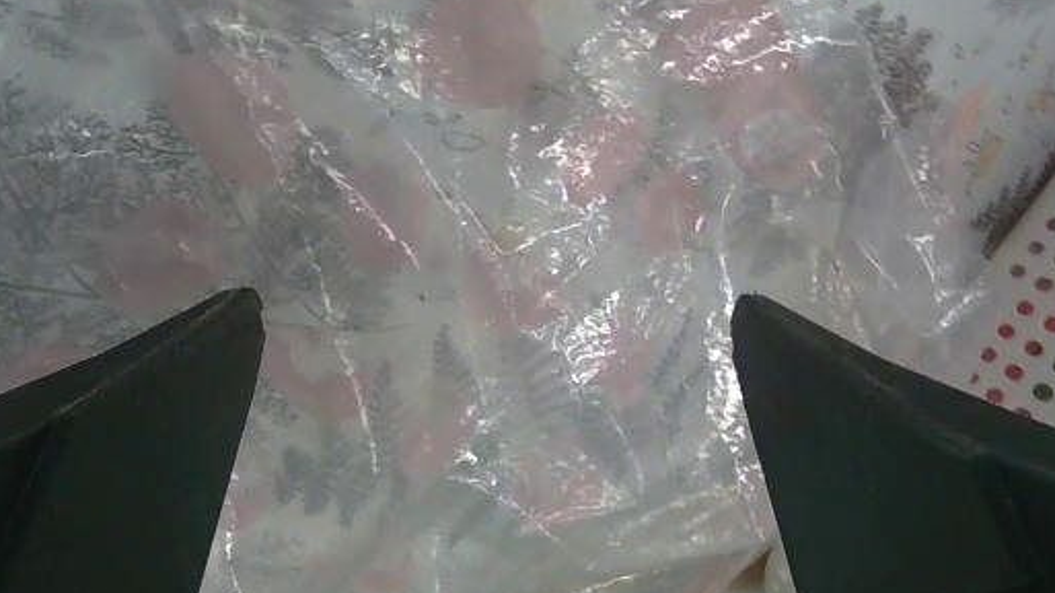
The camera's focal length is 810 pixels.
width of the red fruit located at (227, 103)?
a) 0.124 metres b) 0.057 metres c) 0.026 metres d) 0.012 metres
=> c) 0.026 metres
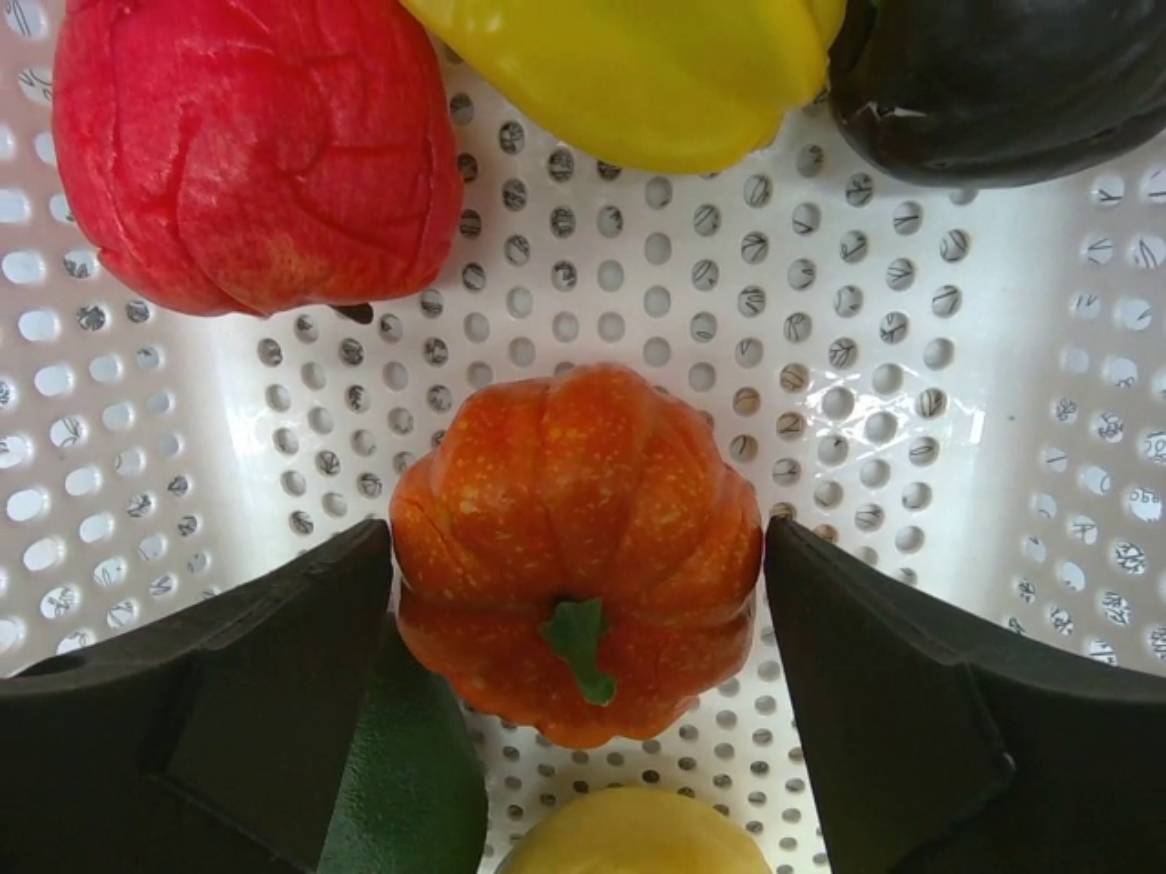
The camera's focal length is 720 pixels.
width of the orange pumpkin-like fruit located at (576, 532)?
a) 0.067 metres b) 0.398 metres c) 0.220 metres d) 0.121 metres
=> a) 0.067 metres
